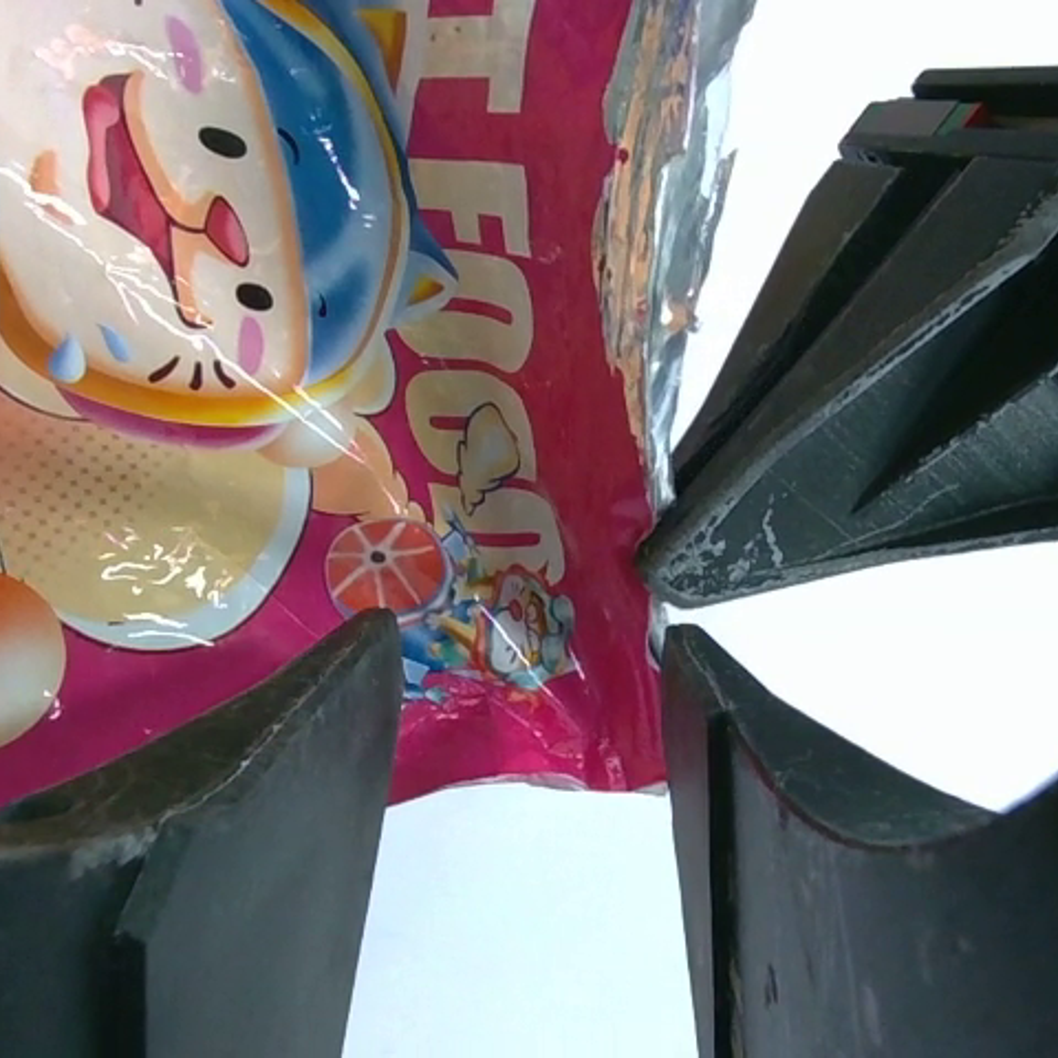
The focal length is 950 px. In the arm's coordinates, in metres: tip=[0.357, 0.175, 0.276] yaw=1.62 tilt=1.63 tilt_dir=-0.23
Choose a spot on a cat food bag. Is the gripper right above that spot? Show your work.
Cat food bag: at (155, 314)
Going straight down, the gripper lands at: (49, 609)
Error right in the image ≈ 0.021 m
Error up in the image ≈ -0.038 m (measured in the arm's xy plane; from this camera angle, the point appears above the landing spot)
Image right, in the arm's axes = (cos(yaw), sin(yaw)) = (cos(1.62), sin(1.62)) = (-0.049, 0.999)
Image up, in the arm's axes = (-sin(yaw), cos(yaw)) = (-0.999, -0.049)
Move = error right × image right + error up × image up = 0.021 × (-0.049, 0.999) + (-0.038) × (-0.999, -0.049) = (0.037, 0.023) m
Target = tip + move = (0.357, 0.175) + (0.037, 0.023) = (0.394, 0.198) m
Length of the move = √(0.037² + 0.023²) = 0.044 m
Lined up (within 0.02 m)? 0.044 ≥ 0.02, so no
